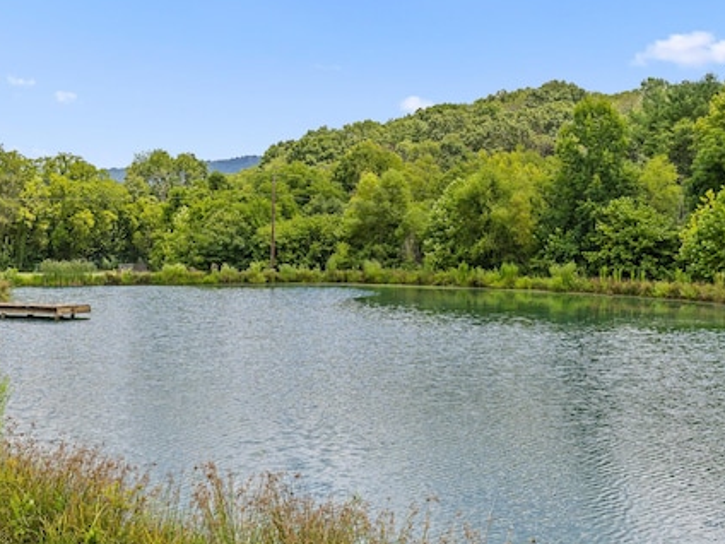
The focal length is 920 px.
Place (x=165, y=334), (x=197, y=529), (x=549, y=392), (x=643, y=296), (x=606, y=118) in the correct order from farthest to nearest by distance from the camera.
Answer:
(x=606, y=118), (x=643, y=296), (x=165, y=334), (x=549, y=392), (x=197, y=529)

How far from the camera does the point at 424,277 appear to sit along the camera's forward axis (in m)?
52.5

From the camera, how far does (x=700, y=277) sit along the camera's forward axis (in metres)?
44.2

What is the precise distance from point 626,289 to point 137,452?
36.0 meters

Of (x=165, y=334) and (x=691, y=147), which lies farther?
(x=691, y=147)

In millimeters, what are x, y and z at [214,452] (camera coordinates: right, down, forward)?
(-1925, 2346, 11941)

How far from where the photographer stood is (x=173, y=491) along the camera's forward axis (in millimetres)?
9817

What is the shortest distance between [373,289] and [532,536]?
137ft

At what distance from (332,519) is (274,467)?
4936mm

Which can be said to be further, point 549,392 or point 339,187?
point 339,187

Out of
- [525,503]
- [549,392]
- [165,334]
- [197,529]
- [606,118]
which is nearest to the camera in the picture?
[197,529]

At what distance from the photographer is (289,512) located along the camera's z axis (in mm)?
6678

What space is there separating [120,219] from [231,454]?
62864mm

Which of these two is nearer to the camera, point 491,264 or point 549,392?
point 549,392

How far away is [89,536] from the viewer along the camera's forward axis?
21.7ft

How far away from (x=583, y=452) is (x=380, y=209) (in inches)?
1847

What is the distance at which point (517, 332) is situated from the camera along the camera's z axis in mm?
27534

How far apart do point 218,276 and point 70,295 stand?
11442 mm

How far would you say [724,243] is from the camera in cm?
4197

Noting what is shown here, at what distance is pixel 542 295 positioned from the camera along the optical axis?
45.2 m

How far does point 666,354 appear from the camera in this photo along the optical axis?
22998 millimetres

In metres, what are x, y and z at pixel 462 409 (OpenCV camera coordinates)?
(1.66, 2.29, 15.44)

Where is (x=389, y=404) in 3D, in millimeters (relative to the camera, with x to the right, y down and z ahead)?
(454, 2287, 15976)
